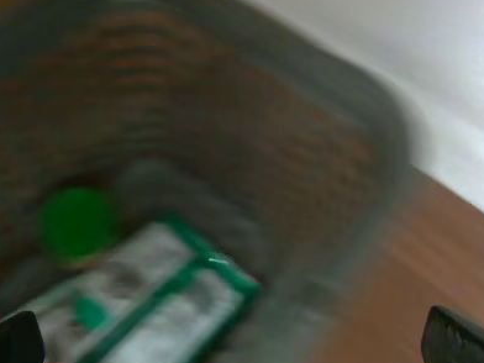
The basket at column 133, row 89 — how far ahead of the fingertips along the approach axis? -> 326 mm or so.
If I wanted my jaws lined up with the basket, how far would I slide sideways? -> Roughly 100 mm to the left.
